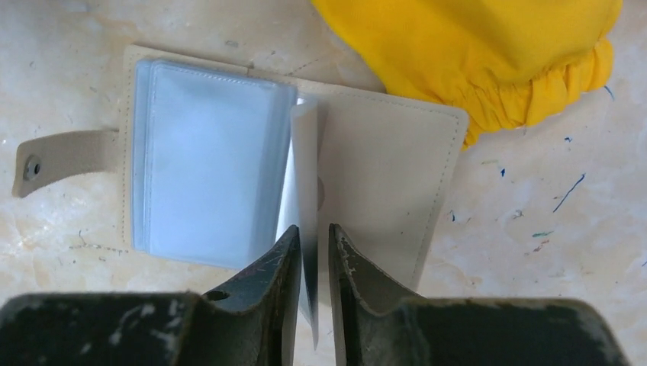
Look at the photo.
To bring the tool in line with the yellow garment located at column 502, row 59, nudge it right.
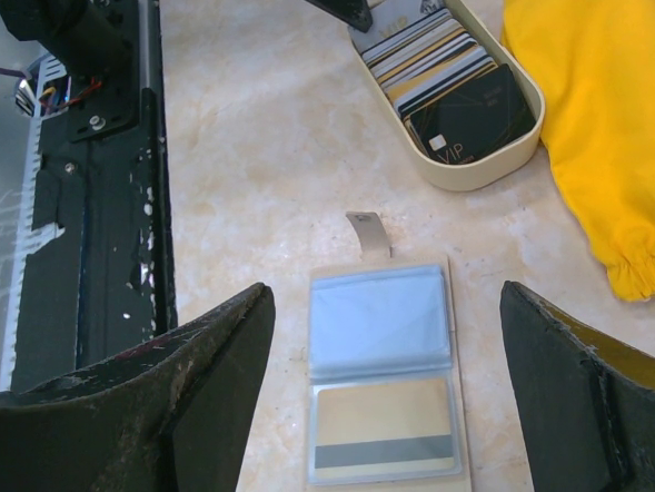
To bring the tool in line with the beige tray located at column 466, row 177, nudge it right.
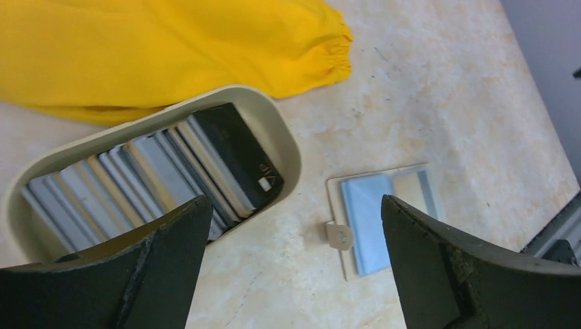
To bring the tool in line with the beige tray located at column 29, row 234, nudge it left.
